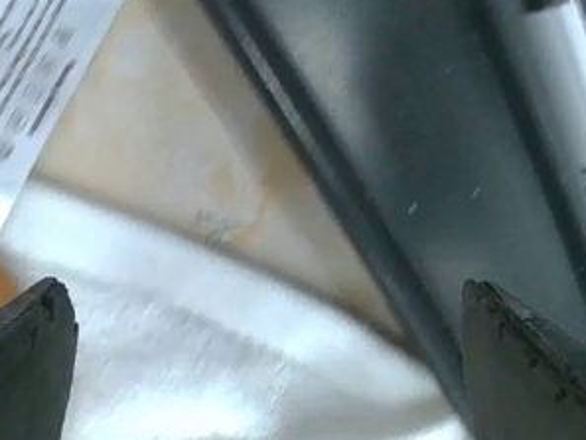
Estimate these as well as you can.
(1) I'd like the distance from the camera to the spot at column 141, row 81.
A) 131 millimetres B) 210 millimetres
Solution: B
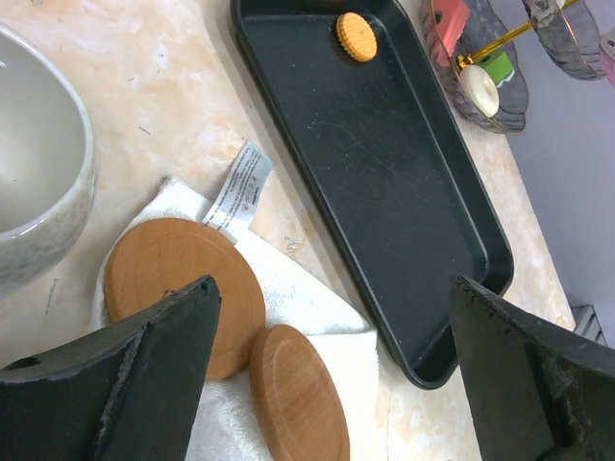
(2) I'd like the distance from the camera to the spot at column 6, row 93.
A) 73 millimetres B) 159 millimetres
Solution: B
